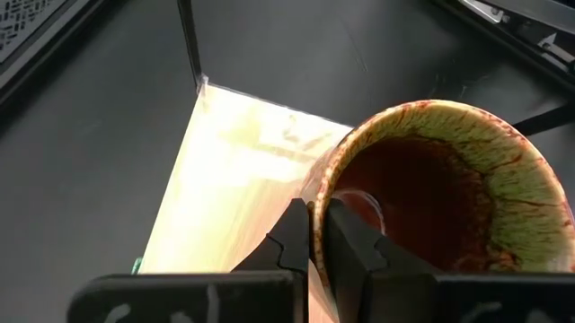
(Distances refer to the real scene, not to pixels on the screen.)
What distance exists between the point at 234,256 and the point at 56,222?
143mm

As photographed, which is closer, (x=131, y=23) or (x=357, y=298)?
(x=357, y=298)

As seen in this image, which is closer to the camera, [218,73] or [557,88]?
[218,73]

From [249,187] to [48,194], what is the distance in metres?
0.158

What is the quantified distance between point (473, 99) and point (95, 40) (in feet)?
1.223

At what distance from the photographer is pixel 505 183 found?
0.118 meters

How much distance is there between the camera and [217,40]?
0.271 meters

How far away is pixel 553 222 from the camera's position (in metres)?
0.105

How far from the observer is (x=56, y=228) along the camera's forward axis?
0.217 m

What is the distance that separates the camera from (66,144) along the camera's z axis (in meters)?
0.231

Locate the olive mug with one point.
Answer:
(450, 187)

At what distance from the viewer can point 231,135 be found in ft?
0.690

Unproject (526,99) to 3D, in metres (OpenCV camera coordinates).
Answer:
(0.263, -0.073, 0.321)

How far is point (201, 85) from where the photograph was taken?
259 mm

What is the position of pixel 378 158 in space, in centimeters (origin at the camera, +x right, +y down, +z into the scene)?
(4.7, -0.3, 15.3)

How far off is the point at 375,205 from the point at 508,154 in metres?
0.078

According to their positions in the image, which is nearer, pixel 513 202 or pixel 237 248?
pixel 513 202

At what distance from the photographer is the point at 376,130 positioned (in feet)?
0.360
